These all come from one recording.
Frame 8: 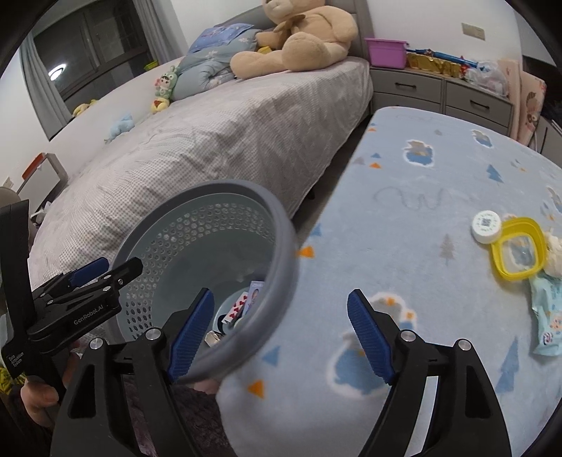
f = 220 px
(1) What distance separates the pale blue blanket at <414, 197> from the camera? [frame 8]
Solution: about 22.3cm
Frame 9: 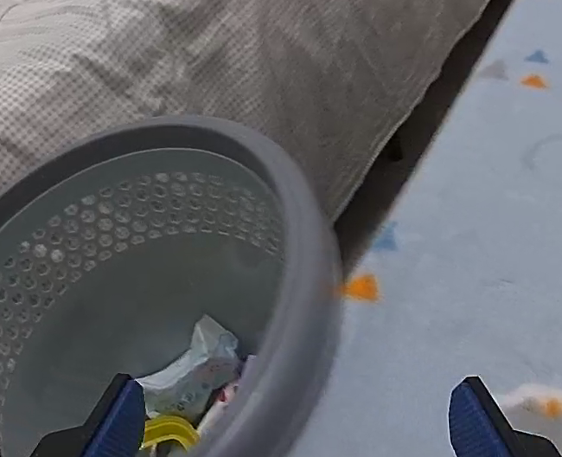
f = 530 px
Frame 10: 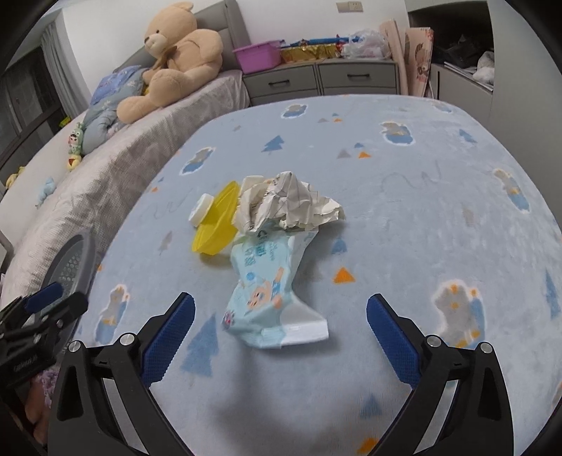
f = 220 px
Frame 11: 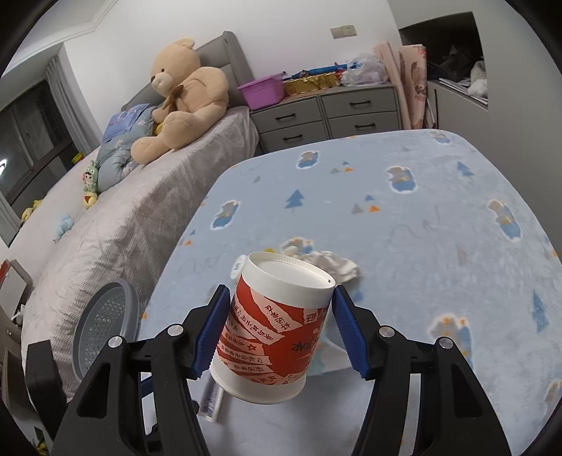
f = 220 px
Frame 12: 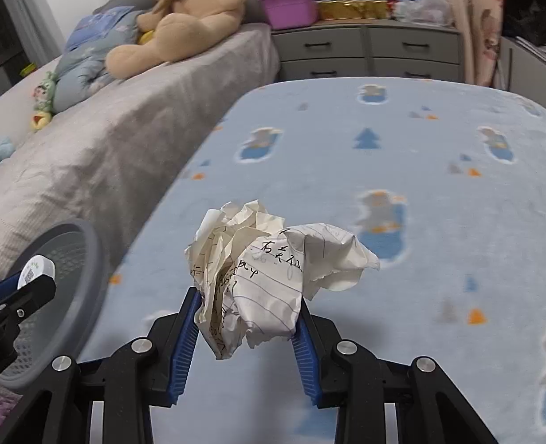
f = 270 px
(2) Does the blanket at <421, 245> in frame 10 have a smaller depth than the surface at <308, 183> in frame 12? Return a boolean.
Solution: true
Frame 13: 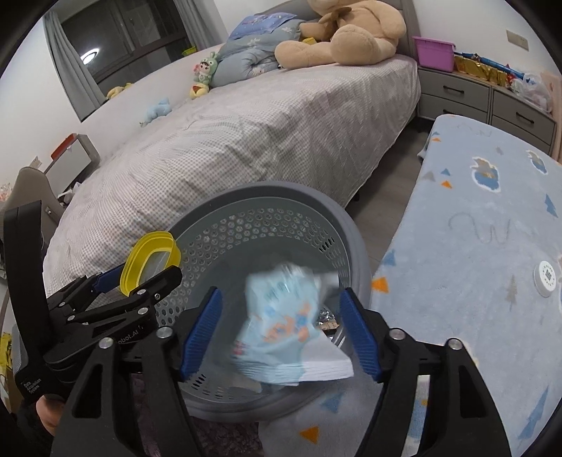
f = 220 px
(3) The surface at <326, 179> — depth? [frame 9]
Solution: about 68.2cm
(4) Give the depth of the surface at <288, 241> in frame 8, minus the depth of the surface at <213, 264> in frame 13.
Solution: -13.3cm
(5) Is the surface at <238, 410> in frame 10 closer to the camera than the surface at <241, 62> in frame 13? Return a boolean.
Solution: true
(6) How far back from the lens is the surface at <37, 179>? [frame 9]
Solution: about 32.9cm
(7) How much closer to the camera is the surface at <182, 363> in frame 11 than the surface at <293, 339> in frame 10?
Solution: 5.4cm
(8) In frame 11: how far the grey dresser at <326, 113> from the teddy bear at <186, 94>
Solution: about 90.0cm
